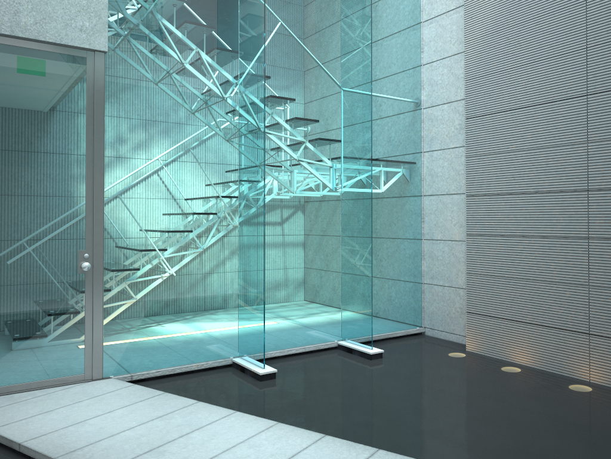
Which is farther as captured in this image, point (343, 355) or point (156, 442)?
point (343, 355)

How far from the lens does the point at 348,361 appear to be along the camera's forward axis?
393 centimetres

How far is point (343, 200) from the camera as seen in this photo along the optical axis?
434 centimetres

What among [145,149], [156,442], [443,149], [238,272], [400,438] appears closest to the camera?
[156,442]

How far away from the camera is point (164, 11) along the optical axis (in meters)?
3.56

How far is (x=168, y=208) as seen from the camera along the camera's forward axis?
355cm

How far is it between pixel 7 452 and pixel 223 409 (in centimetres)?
99

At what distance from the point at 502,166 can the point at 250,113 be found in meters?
1.92

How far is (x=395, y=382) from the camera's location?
3.43 m

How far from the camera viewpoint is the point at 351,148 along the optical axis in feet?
14.0

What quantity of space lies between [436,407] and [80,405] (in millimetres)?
1941

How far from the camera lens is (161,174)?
11.6 feet

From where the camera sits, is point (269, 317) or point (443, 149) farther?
point (443, 149)

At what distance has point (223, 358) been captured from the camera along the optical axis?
376 cm

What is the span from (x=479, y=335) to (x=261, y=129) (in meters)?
2.33

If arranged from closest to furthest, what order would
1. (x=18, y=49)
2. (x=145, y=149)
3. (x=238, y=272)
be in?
(x=18, y=49), (x=145, y=149), (x=238, y=272)

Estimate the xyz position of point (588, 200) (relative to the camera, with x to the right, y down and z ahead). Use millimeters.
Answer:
(1844, -69, 3445)

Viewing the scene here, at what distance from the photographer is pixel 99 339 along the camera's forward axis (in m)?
3.29

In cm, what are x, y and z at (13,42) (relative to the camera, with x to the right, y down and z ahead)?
(-169, -97, 306)

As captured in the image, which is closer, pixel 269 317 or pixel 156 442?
pixel 156 442

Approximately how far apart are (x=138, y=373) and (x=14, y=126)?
169cm

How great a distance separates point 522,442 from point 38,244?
282 centimetres

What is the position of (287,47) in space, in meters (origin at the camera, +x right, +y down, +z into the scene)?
(-0.14, -1.27, 4.10)
